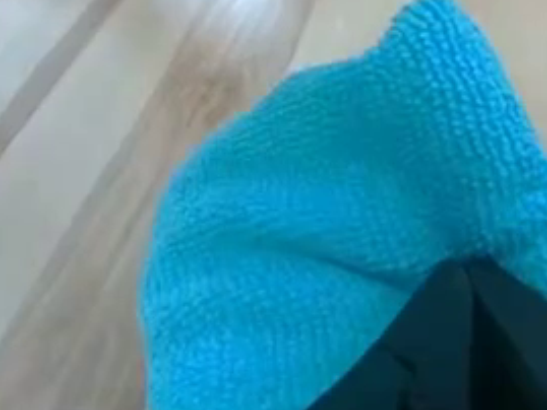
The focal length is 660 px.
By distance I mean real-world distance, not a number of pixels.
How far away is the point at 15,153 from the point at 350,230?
5.51 inches

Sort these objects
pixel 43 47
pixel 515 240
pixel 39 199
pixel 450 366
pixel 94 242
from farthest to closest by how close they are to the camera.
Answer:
pixel 43 47, pixel 39 199, pixel 94 242, pixel 515 240, pixel 450 366

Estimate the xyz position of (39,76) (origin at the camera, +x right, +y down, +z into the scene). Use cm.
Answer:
(-8.0, -4.6, 24.9)

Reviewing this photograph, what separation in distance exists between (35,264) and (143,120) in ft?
0.174

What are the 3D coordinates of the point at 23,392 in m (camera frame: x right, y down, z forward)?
(-0.052, 0.040, 0.154)

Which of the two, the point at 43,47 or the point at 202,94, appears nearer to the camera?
the point at 202,94

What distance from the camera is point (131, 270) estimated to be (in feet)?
0.546

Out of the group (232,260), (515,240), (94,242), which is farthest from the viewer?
(94,242)

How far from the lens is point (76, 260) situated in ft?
0.579

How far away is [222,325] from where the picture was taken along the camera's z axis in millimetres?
118

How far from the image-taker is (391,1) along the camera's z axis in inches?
8.11

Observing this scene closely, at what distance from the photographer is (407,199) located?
0.367 feet

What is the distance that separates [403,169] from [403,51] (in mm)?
20

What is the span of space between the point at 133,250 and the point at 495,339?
0.111 metres

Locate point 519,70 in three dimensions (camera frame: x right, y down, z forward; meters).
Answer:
(0.064, -0.035, 0.164)

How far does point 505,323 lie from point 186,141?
13.1 cm

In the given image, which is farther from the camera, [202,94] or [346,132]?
[202,94]

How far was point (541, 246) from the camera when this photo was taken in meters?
0.098

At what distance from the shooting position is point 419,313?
8.2 cm

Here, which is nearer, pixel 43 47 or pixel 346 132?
pixel 346 132

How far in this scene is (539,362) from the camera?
0.220 ft

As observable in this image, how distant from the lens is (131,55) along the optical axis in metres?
0.237
